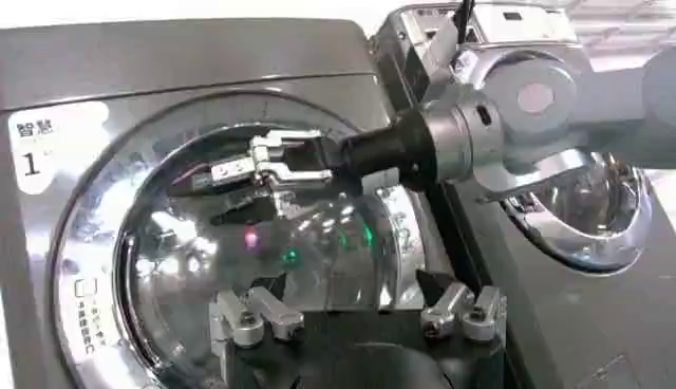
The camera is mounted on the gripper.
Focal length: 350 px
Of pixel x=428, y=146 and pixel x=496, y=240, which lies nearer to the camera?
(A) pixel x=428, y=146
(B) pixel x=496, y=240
A
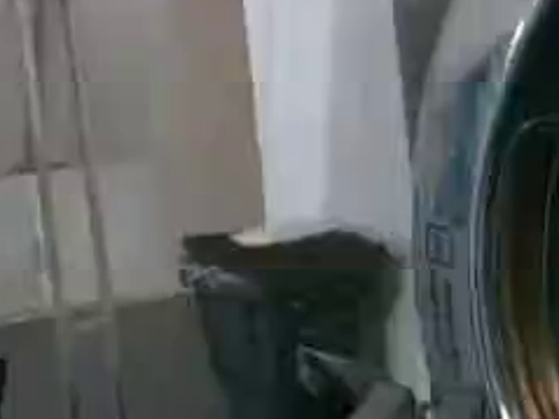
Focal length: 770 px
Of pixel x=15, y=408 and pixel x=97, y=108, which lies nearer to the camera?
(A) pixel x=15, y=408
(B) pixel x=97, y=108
B
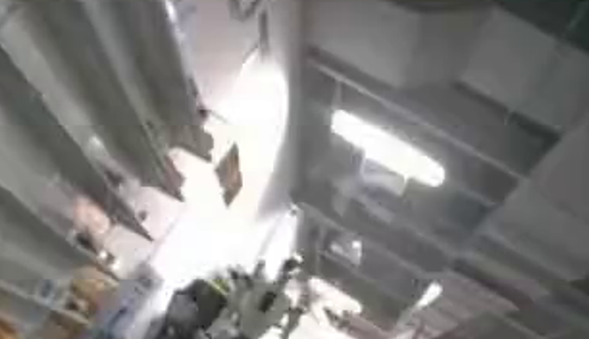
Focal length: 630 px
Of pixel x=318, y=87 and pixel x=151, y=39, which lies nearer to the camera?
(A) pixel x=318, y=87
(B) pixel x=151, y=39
B
